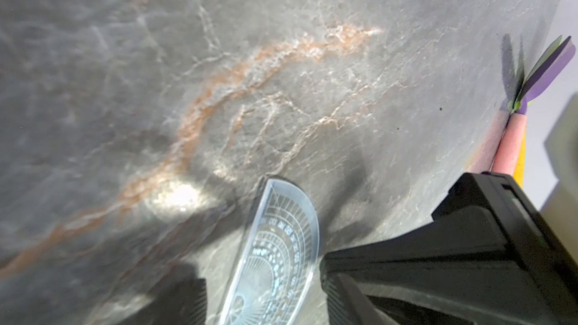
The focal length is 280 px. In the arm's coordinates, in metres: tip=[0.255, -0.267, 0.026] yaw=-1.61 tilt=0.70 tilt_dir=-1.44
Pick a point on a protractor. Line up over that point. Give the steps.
Protractor: pixel (268, 276)
Going straight down, the gripper lands at: (234, 262)
Error right in the picture ≈ 0.017 m
Error up in the picture ≈ -0.017 m
Picture right, in the arm's axes = (cos(yaw), sin(yaw)) = (cos(-1.61), sin(-1.61)) = (-0.039, -0.999)
Picture up, in the arm's axes = (-sin(yaw), cos(yaw)) = (0.999, -0.039)
Move = error right × picture right + error up × picture up = 0.017 × (-0.039, -0.999) + (-0.017) × (0.999, -0.039) = (-0.018, -0.016) m
New position = tip + move = (0.255, -0.267) + (-0.018, -0.016) = (0.237, -0.283) m
Distance to move = √((-0.018)² + (-0.016)²) = 0.024 m
Lined up before the move (within 0.02 m)? 0.024 ≥ 0.02, so no
